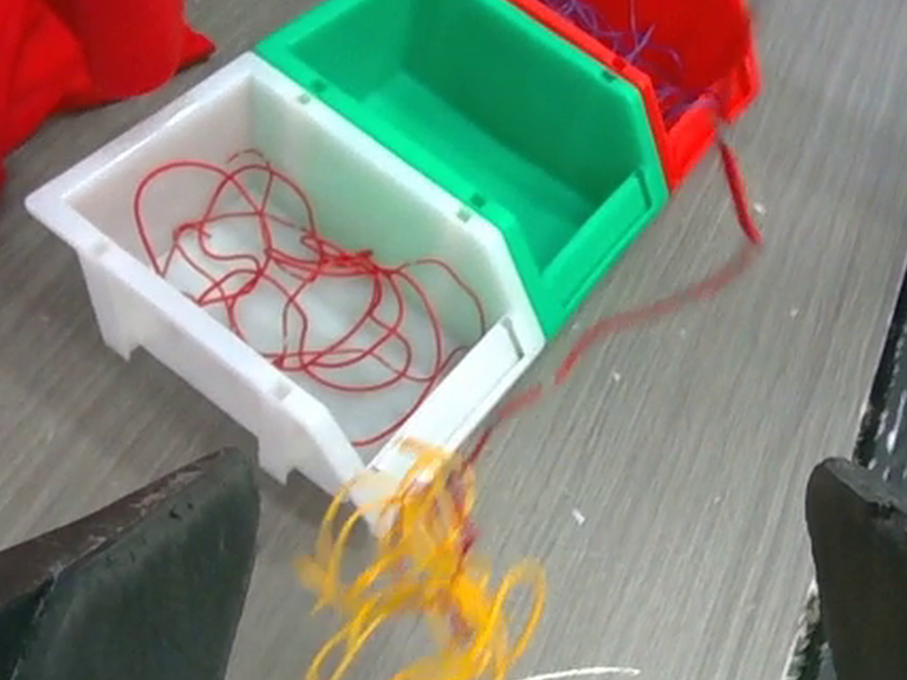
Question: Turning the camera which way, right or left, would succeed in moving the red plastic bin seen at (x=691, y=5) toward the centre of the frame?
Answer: Right

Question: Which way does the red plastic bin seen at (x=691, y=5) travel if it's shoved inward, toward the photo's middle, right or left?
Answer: Left

